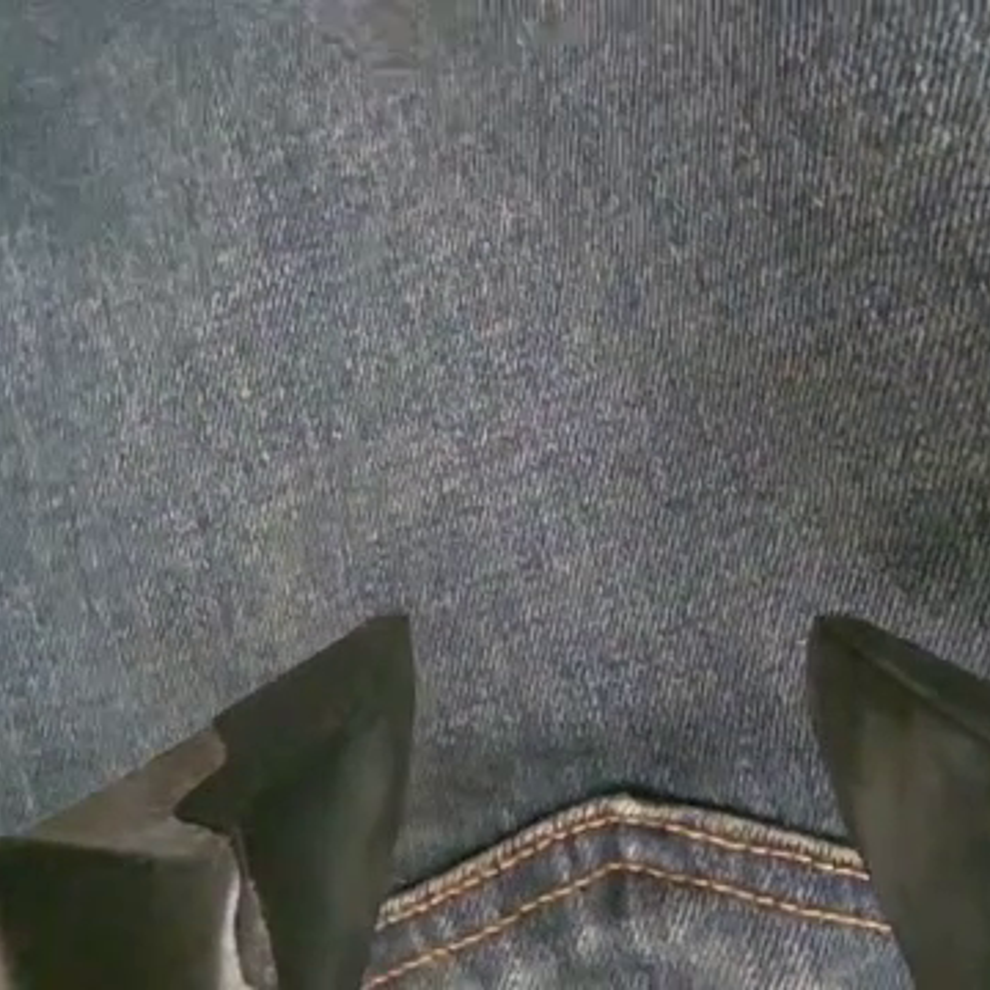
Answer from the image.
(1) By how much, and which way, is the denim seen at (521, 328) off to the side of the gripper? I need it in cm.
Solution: left: 1.1
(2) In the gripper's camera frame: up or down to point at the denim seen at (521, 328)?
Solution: up
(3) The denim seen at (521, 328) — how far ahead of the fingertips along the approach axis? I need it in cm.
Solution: 2.4
